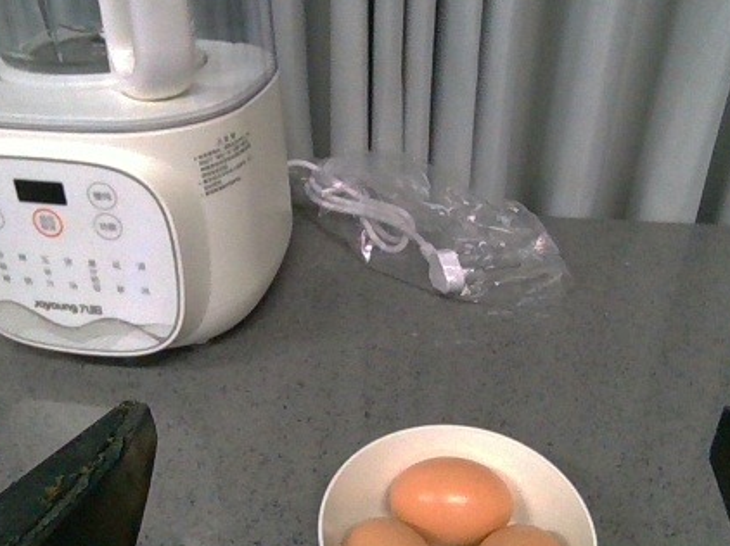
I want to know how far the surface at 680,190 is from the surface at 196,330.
Approximately 47.3cm.

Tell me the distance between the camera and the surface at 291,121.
Approximately 63.9cm.

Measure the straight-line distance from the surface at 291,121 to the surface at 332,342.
Approximately 25.0cm.

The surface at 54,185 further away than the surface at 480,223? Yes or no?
No.

